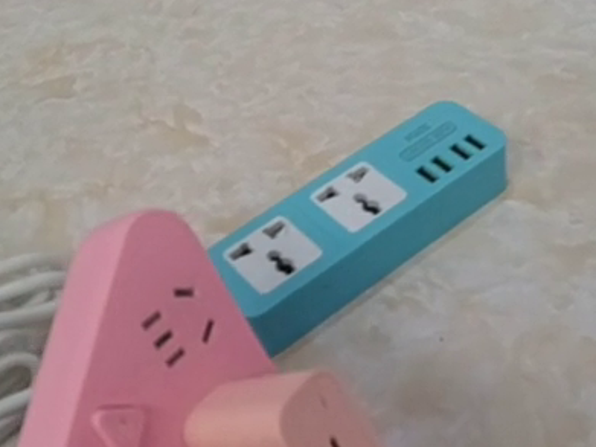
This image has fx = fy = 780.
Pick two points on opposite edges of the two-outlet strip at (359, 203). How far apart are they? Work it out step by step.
Real span ≈ 5.7 cm
Endpoints: (335, 167), (400, 264)
Span in the image = √((400 - 335)² + (264 - 167)²) = 117 px
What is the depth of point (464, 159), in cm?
36.2
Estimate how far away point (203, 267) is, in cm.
22.8
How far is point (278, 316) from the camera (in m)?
0.333
